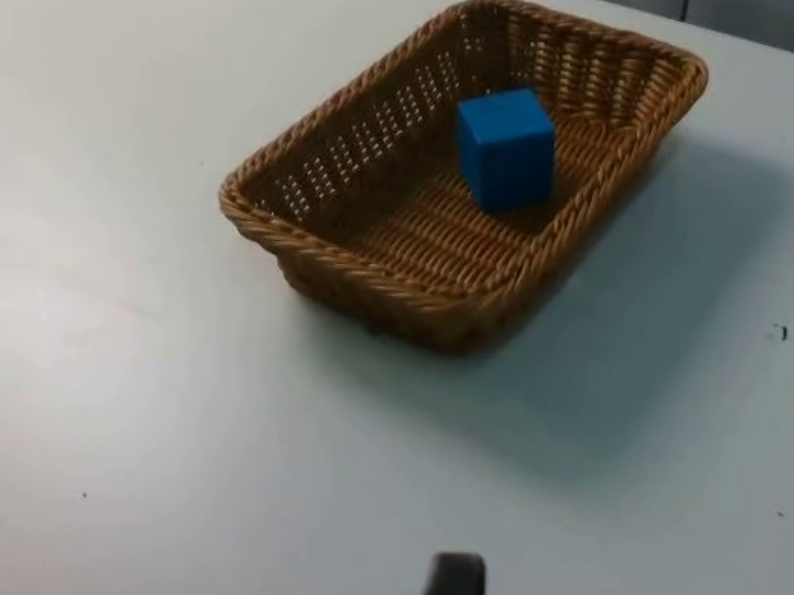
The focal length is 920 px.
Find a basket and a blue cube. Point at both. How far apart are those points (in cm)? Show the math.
Basket: at (354, 198), depth ≈ 59.9 cm
Blue cube: at (506, 132), depth ≈ 55.4 cm
Gap across the image ≈ 10.0 cm
Depth gap = 59.9 - 55.4 = 4.5 cm
Distance = √(gap across the image² + depth gap²) = √(10.0² + 4.5²) = 11.0 cm
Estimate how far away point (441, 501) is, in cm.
45.7
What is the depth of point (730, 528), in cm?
44.1
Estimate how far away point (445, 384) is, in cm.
50.8
